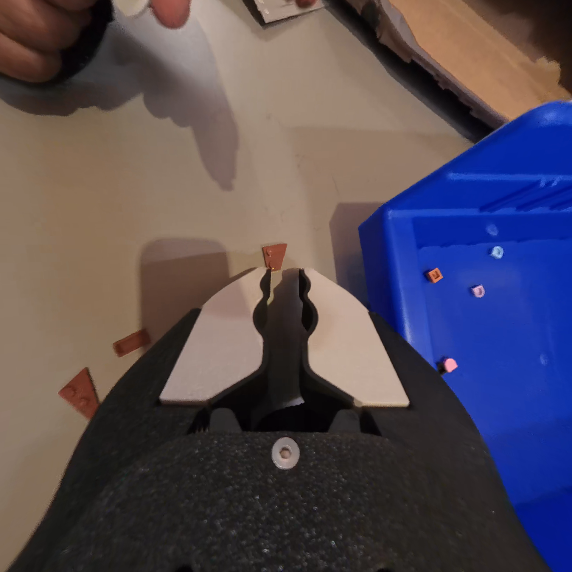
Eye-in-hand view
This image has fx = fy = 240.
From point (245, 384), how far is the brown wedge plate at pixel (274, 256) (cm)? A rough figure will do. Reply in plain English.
Roughly 9 cm in a straight line.
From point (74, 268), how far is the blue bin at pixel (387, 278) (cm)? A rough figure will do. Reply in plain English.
Roughly 16 cm in a straight line.
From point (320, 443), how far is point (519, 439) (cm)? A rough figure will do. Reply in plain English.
Roughly 21 cm in a straight line.
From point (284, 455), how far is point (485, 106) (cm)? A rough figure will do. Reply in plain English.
Roughly 24 cm in a straight line.
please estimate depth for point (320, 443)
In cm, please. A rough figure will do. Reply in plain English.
Roughly 5 cm.
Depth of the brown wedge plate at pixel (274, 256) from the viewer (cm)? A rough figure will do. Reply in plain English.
Estimated at 15 cm.
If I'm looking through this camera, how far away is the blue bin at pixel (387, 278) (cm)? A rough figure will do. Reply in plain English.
Maybe 11 cm.
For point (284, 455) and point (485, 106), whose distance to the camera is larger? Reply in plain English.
Point (485, 106) lies farther out.
